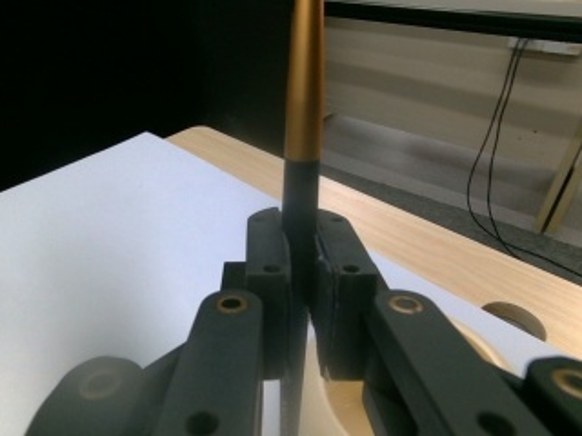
1. depth from camera for the point at (x=562, y=346)
0.327 meters
2. Depth difference? the point at (x=484, y=215) vs. the point at (x=581, y=195).
0.234 meters
3. Tell me how far into the scene the point at (x=179, y=49) sits, measured from the camera.
0.983 meters
4. Which is nearer to the camera, would you say: the point at (x=186, y=153) or the point at (x=393, y=355)?
the point at (x=393, y=355)
5. depth of the point at (x=375, y=80)
1.502 meters
6. How far off is the point at (x=393, y=355) from the point at (x=375, y=80)?
1.564 meters
7. Estimate, in the real 3D scene, the distance from the point at (x=179, y=49) to the point at (x=484, y=215).
1.251 meters
8. Kindly provide the distance between the point at (x=581, y=195) and the point at (x=186, y=153).
1.331 meters
